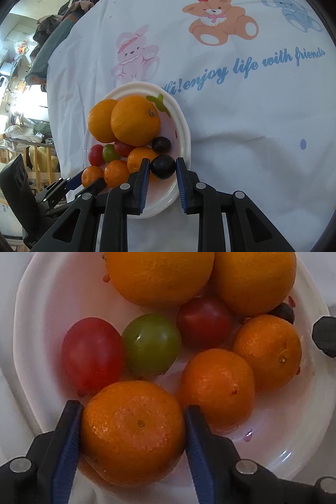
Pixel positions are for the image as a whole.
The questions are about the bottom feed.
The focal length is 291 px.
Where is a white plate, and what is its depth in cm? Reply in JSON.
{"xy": [37, 300], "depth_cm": 14.0}
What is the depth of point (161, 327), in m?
0.145
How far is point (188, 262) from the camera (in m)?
0.132
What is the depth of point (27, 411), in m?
0.135
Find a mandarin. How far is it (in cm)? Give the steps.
Position in the image: (133, 432)
Opposite edges: (81, 434), (184, 434)
Apparent size = 184 − 81 = 103 px
True size ≈ 3.8 cm
Distance = focal length × true size / apparent size = 291 × 3.8 / 103 = 10.7 cm
